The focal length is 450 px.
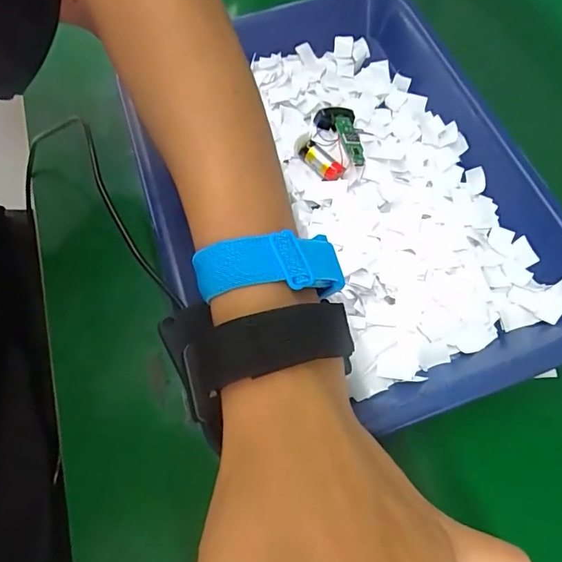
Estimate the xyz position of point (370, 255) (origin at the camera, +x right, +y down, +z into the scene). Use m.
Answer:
(0.060, -0.018, 0.295)

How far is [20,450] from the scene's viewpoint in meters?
0.326

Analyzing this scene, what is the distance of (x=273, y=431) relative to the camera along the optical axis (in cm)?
16.0

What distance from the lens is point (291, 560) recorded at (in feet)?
0.475

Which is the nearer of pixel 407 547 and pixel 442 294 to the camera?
pixel 407 547

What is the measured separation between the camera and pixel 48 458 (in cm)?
33.5

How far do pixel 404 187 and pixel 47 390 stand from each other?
0.959 ft

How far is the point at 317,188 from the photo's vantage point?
32.2 cm

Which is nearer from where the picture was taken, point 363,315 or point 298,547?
point 298,547

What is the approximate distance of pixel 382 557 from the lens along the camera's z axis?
0.477ft

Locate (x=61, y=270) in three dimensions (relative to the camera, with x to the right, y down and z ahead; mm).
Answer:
(-169, -10, 360)

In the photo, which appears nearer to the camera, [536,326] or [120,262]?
[536,326]

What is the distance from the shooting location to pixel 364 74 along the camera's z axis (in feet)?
1.206

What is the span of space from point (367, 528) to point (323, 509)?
0.052 ft

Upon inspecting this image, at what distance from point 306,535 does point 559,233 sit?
242 millimetres

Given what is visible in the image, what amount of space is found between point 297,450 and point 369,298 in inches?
5.76

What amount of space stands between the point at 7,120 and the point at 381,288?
0.309 metres

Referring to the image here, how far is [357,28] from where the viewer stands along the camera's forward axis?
0.379m

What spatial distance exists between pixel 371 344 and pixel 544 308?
4.39 inches

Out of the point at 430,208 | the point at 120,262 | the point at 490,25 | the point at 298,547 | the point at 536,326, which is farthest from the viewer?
the point at 490,25

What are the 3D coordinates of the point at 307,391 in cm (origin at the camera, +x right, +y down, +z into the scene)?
(1.0, 4.0, 16.8)

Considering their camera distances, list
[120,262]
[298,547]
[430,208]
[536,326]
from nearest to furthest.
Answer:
[298,547]
[536,326]
[430,208]
[120,262]

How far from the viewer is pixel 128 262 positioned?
362 millimetres
